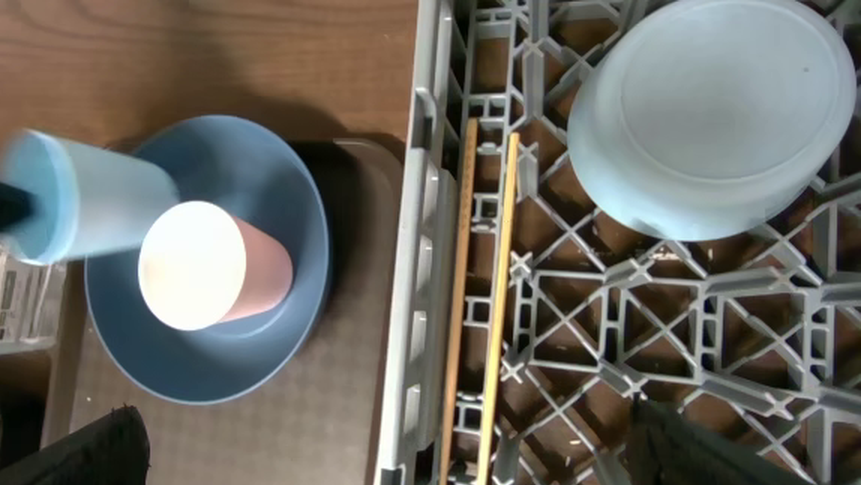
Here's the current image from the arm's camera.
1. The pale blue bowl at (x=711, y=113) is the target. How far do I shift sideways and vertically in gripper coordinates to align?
5.7 inches to the right / 1.8 inches up.
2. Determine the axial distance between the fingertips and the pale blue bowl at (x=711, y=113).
5.8 inches.
